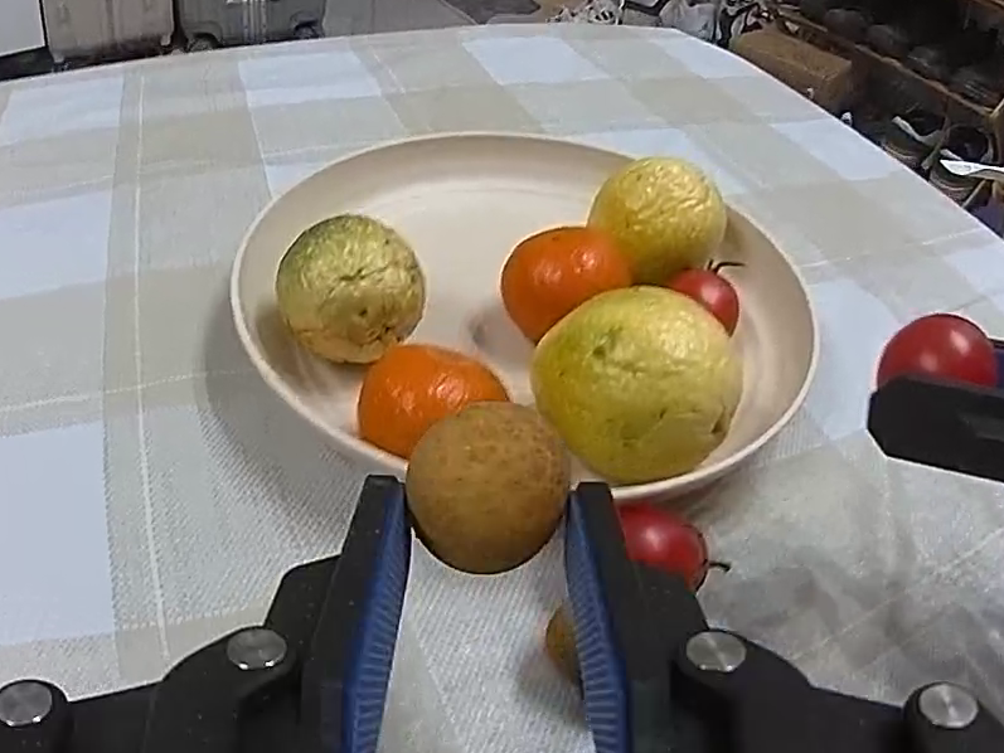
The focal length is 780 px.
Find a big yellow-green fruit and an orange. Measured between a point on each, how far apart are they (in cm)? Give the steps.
Big yellow-green fruit: pixel (634, 378), depth ≈ 22.0 cm
Orange: pixel (417, 383), depth ≈ 22.3 cm
Gap in the image plane ≈ 6.2 cm
Depth gap = 22.3 − 22.0 = 0.3 cm
Total distance = √(gap in the image plane² + depth gap²) = √(6.2² + 0.3²) = 6.2 cm
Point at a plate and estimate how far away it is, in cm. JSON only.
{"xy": [466, 195], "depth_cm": 38.2}
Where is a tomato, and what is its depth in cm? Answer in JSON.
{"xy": [949, 349], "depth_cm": 18.1}
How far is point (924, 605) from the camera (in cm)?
22.1
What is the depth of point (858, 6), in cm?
175.7
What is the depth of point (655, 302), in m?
0.232
